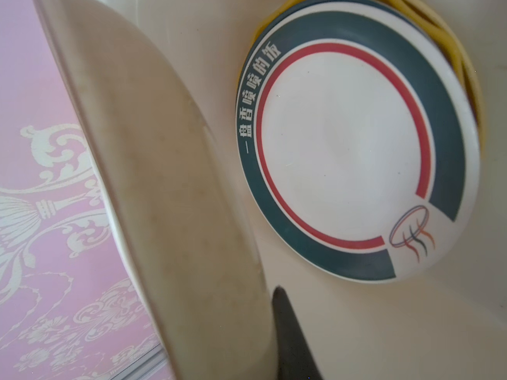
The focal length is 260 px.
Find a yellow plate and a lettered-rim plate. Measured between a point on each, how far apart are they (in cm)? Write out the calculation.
Yellow plate: at (464, 62), depth ≈ 13.8 cm
Lettered-rim plate: at (353, 142), depth ≈ 17.7 cm
Gap in the image plane ≈ 5.7 cm
Depth gap = 17.7 - 13.8 = 3.9 cm
Total distance = √(gap in the image plane² + depth gap²) = √(5.7² + 3.9²) = 6.9 cm
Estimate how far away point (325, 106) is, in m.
0.187
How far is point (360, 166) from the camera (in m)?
0.177
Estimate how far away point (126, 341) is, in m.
0.551
